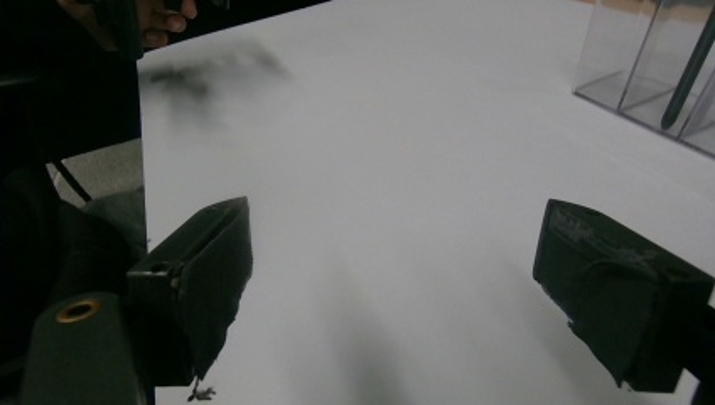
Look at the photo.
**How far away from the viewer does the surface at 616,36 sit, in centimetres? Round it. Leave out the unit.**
24

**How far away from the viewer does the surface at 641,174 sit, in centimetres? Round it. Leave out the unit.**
21

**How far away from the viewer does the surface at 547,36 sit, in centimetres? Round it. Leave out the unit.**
37

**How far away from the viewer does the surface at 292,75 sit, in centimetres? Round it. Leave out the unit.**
39

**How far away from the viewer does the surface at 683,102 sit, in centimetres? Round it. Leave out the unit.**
22

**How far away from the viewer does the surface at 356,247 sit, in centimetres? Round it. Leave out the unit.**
20

